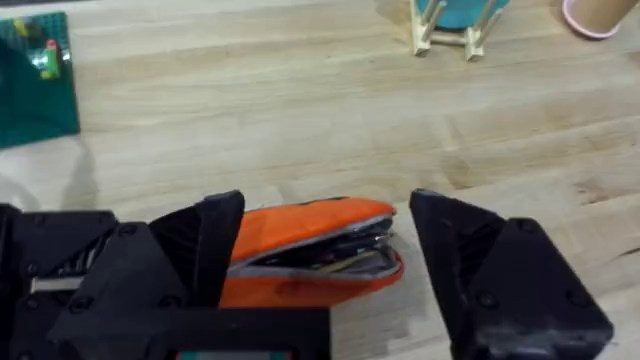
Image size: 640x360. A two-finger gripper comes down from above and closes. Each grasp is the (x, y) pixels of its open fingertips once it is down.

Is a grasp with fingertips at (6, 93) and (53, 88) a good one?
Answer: No

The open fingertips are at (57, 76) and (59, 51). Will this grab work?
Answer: No

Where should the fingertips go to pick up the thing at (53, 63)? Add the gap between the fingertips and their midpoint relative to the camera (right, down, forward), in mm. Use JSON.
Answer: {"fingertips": [[41, 64], [75, 63]], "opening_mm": 34, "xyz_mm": [-286, -120, 393]}

